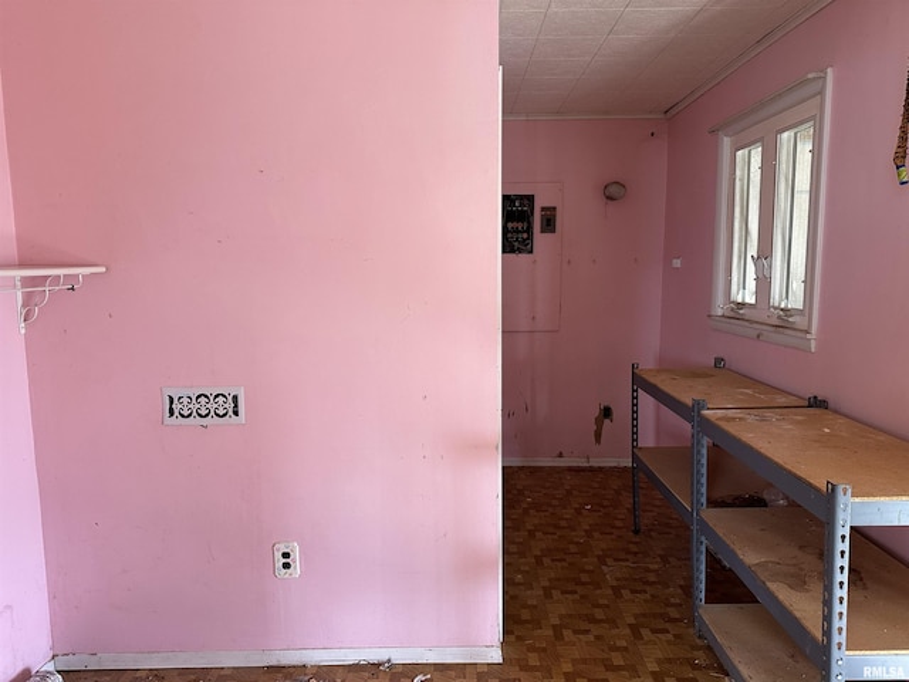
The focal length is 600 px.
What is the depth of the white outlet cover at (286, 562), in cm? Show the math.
Edge pixels: (286, 541), (286, 578)
Physical size: about 13.5 cm
Apparent size = 578 - 541 = 37 px
Depth = focal length * physical size / apparent size = 600 * 13.5 / 37 = 218.9 cm
